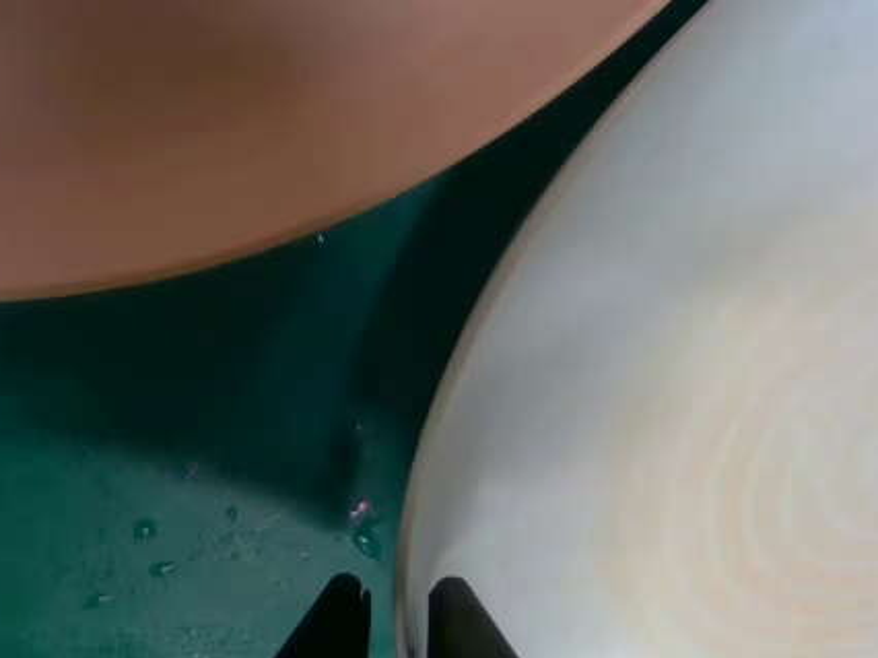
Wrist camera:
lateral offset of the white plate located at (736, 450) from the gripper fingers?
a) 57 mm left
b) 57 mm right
b
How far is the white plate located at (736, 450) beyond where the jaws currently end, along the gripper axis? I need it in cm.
2.2 cm
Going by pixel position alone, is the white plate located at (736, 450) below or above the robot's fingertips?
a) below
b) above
b
